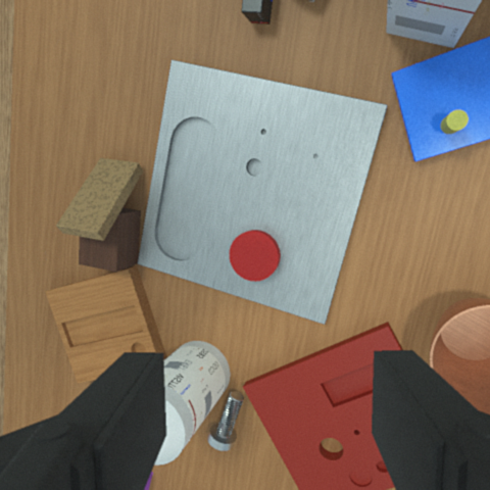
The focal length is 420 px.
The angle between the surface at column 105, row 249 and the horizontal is 0°.
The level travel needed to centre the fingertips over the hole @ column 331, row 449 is 8.7 inches.
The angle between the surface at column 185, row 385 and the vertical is 0°.
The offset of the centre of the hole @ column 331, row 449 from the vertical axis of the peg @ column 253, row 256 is 8.3 inches.
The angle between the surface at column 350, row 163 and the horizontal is 0°.
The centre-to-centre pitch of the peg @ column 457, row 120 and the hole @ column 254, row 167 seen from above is 6.8 inches.
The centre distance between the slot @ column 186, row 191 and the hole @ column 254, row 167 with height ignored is 3.0 inches.
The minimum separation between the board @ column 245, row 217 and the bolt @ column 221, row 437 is 4.0 inches.
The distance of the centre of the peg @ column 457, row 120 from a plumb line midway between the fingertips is 4.8 inches.
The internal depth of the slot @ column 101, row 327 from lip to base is 0.2 inches.
